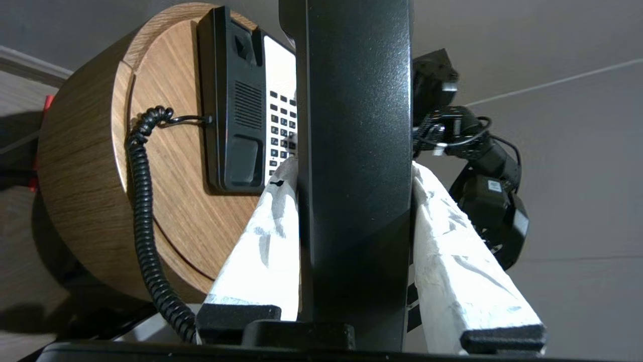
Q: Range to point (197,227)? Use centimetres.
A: approximately 34.6 cm
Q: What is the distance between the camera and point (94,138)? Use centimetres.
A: approximately 28.9 cm
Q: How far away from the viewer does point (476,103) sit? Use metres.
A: approximately 1.035 m
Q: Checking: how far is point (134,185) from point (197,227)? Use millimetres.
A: approximately 82 mm
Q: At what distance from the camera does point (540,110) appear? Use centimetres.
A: approximately 94.3 cm
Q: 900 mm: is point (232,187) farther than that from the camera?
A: no
